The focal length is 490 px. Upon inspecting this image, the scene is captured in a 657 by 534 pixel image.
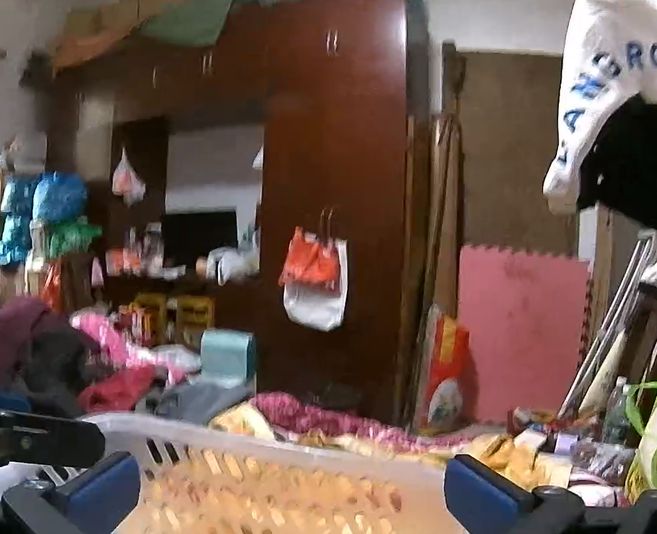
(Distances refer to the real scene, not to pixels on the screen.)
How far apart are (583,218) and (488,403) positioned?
1.17 m

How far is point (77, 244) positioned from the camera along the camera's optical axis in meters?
2.85

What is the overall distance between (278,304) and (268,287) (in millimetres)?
107

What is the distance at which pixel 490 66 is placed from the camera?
2.61m

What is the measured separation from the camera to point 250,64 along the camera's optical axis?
2587 millimetres

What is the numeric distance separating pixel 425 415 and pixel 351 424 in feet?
4.21

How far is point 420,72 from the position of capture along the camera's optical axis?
2.51 meters

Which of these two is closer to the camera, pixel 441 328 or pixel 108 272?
pixel 441 328

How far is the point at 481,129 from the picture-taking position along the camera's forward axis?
2.65 m

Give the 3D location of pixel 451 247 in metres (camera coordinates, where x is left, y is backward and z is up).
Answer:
(-0.658, -2.600, 0.113)

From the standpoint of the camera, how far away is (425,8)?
271.0cm

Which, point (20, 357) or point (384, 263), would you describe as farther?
point (384, 263)

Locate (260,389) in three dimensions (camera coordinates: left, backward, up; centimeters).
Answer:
(36.8, -260.0, -65.5)

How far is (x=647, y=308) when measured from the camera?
1.38m

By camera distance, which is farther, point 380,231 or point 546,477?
point 380,231

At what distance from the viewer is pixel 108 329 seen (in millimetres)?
1598

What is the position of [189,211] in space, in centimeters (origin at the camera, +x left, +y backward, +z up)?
(88.7, -309.7, 36.9)

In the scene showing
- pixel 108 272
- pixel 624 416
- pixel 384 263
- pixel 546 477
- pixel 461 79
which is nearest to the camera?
pixel 546 477

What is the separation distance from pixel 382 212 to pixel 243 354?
3.289ft

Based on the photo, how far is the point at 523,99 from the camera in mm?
2554

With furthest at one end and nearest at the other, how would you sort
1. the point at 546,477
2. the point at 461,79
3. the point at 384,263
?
the point at 461,79
the point at 384,263
the point at 546,477

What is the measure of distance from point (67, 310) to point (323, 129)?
1859 millimetres

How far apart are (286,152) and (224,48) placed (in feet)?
2.61
